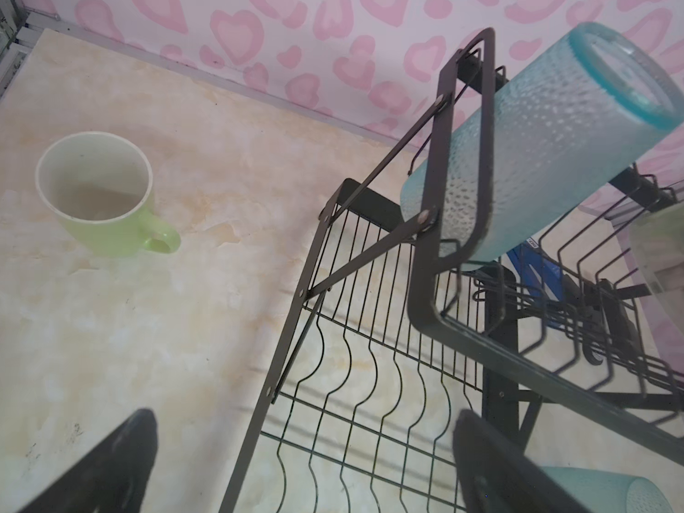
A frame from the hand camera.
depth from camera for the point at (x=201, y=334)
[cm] Close to 31.8 cm.
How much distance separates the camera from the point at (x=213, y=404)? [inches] About 11.9 in from the camera.
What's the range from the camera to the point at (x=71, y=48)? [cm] Maybe 35.1 cm.
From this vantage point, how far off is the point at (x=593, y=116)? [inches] It's 5.6 in away.
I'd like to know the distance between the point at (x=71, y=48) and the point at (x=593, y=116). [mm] 537 mm
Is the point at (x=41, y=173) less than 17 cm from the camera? Nope.
